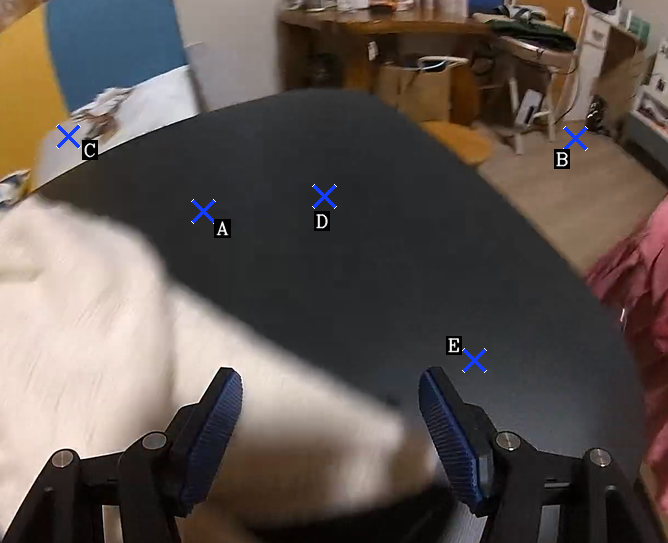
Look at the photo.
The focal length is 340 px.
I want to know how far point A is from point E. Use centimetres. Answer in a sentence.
The real-world distance between point A and point E is approximately 21.6 cm.
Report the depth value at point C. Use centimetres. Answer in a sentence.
In camera coordinates, point C has a depth of 59.7 cm.
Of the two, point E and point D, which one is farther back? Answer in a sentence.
In this photo, of point E and point D, the more distant one is point D.
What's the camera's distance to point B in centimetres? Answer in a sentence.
Along the camera's viewing axis, point B is 138.6 cm out.
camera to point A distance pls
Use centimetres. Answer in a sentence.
From the viewpoint of this photo, point A is 25.0 cm away.
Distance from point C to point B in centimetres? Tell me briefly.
Straight-line distance, point B to point C: 213.7 cm.
